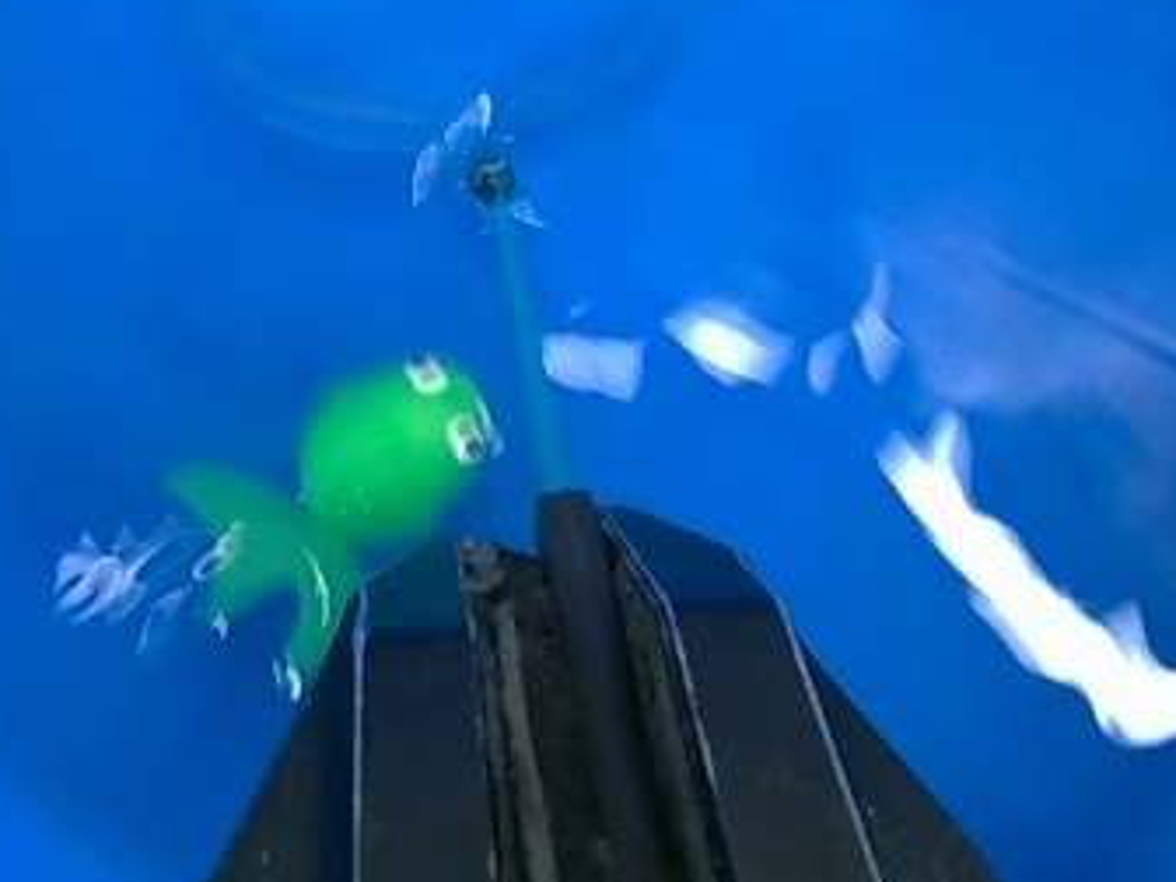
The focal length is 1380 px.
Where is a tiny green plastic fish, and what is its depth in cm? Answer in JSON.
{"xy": [400, 439], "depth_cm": 13.6}
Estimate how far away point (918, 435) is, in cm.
13.6
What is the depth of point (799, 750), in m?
0.065
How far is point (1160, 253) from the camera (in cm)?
13.3
